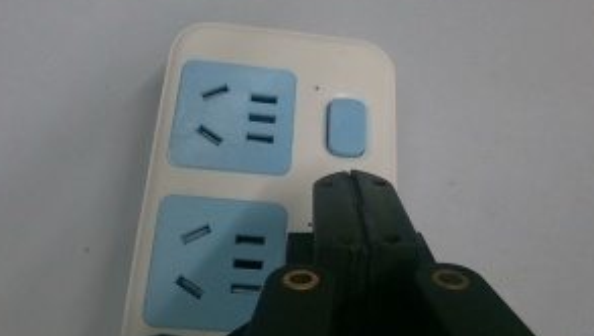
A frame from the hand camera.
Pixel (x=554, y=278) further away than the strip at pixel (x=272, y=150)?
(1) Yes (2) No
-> (1) Yes
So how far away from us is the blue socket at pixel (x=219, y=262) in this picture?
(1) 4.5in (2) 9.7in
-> (1) 4.5in
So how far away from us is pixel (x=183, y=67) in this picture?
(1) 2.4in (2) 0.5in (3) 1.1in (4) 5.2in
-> (4) 5.2in
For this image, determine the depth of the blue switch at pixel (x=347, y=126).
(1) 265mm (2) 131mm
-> (2) 131mm
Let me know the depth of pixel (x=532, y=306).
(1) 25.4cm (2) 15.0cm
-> (2) 15.0cm
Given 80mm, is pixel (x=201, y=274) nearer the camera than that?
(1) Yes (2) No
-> (2) No
